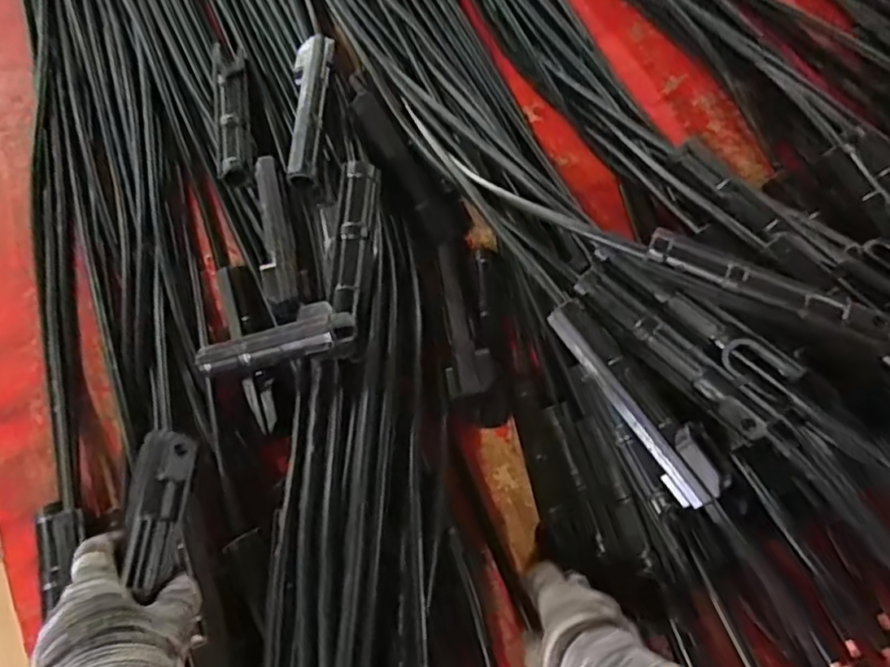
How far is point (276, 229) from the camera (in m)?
0.540
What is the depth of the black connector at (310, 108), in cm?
58.0
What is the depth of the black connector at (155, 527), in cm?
39.9
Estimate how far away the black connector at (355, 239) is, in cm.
50.3
